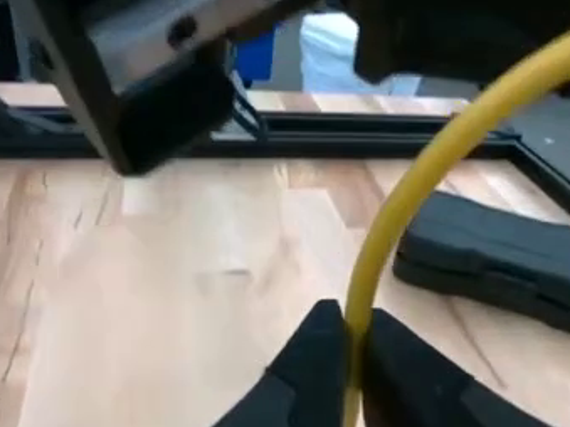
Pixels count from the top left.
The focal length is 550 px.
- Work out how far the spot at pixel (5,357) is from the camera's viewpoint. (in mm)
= 298
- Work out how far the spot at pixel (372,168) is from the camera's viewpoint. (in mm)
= 536
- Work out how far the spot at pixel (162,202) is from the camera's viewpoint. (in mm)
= 446
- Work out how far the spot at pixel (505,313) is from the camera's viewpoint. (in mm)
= 372
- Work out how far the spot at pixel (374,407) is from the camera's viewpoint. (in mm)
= 86
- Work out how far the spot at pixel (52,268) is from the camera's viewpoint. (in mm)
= 364
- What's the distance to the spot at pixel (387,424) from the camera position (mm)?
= 79
